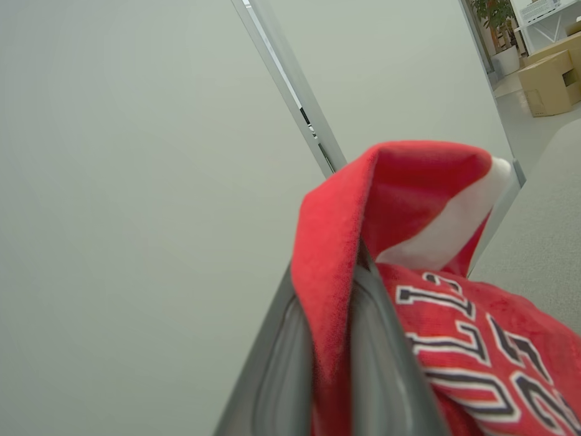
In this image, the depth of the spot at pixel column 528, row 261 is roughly 55.3 centimetres.
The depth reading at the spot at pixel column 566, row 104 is 203.3 centimetres.
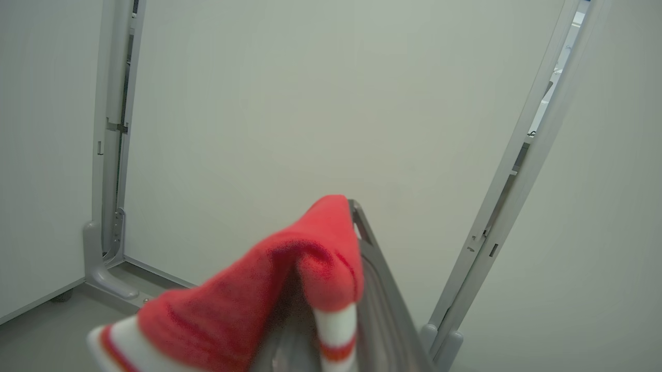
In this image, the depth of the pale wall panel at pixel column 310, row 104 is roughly 61.0 centimetres.
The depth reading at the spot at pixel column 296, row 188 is 65.9 centimetres.
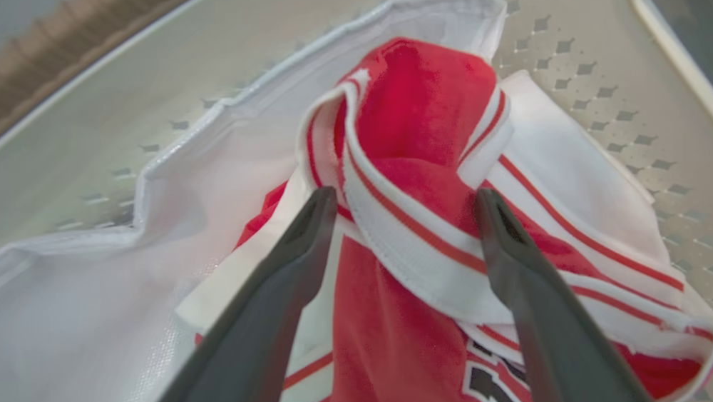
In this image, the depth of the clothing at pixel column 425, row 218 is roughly 9.9 centimetres.
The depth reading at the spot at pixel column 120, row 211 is 12.8 centimetres.
